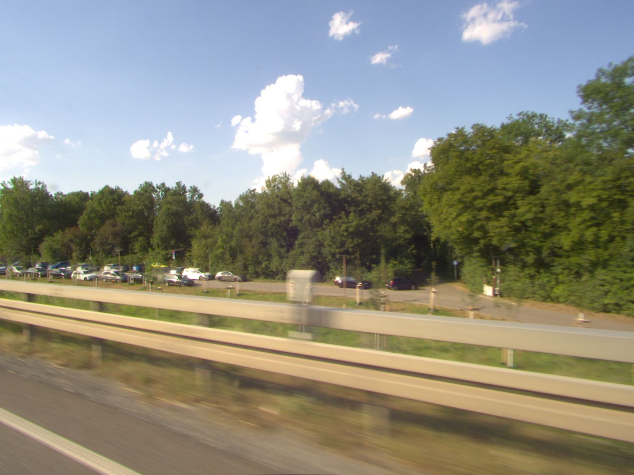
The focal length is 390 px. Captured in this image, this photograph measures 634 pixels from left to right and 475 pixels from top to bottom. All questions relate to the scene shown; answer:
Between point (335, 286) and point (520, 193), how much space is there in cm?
2227

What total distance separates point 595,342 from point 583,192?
12.0 m

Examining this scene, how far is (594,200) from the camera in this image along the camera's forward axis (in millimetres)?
29846

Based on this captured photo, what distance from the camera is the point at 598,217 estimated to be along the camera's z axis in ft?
101

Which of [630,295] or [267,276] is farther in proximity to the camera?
[267,276]

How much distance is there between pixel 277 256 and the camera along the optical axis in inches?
2176

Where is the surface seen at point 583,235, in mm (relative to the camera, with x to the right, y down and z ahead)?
(22068, -146, 33784)

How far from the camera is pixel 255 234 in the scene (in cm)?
6053

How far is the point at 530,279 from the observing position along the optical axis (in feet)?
123

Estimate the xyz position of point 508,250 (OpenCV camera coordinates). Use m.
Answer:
(19.11, 1.29, 40.25)

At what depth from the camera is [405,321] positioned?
28003 mm

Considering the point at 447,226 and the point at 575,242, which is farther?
the point at 447,226

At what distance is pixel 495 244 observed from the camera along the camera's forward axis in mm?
39611

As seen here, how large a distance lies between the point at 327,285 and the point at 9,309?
44.5m

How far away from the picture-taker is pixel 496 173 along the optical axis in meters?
39.2

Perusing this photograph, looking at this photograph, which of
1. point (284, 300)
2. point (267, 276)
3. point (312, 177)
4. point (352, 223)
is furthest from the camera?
point (267, 276)

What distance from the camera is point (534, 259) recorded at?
3450 cm

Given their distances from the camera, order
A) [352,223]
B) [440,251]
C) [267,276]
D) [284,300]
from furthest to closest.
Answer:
[440,251], [267,276], [352,223], [284,300]

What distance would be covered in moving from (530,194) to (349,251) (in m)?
20.1

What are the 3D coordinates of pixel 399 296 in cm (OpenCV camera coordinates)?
(869, 601, 4175)

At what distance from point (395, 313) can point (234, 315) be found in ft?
40.9

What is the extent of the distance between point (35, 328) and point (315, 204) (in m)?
44.9

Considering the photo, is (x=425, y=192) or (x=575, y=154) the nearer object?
(x=575, y=154)
